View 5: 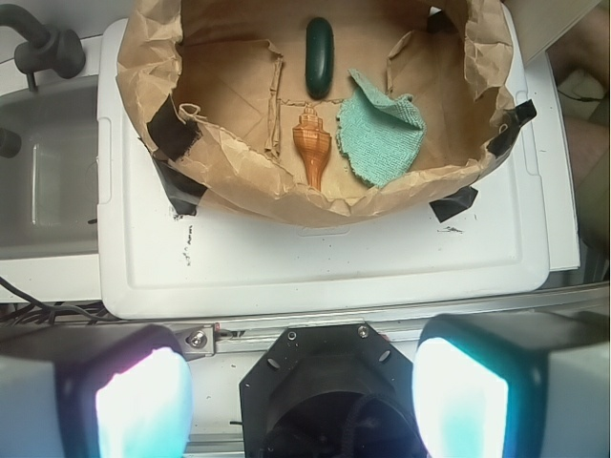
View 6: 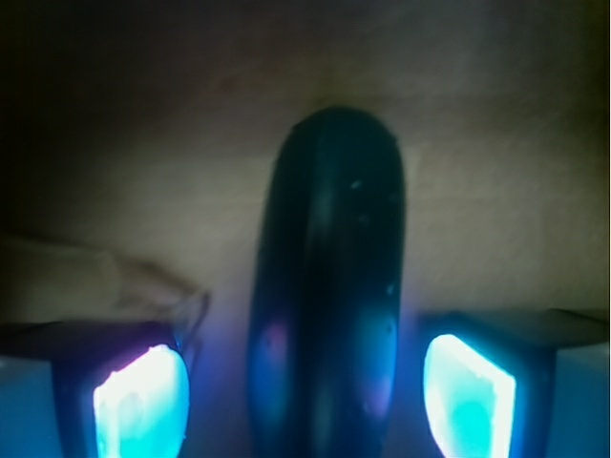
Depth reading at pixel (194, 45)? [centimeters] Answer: 8.6 centimetres
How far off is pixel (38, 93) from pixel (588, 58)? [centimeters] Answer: 16.7 centimetres
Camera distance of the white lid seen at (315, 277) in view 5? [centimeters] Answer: 28.0 centimetres
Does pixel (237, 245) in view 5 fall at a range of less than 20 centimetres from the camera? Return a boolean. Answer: false
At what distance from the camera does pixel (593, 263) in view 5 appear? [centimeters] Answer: 28.1 centimetres
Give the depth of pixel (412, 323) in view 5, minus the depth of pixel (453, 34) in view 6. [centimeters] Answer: 19.4 centimetres
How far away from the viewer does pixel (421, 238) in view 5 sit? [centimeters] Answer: 28.2 centimetres
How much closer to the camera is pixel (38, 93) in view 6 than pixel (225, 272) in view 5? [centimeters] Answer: 19.5 centimetres
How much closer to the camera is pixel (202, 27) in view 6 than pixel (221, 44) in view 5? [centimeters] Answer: 20.5 centimetres
